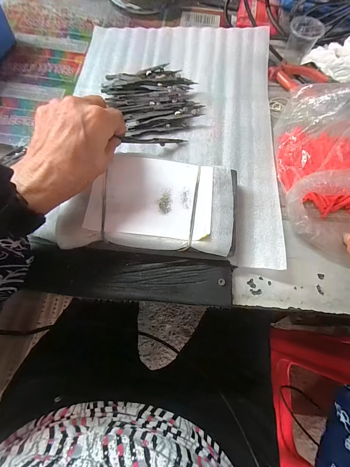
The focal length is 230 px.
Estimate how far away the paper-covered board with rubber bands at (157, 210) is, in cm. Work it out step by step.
Edges: (60, 207), (234, 216)
True size ≈ 19.9 cm
Apparent size = √((234 - 60)² + (216 - 207)²) = 174 px
Depth = focal length · true size / apparent size = 230 · 19.9 / 174 = 26.3 cm
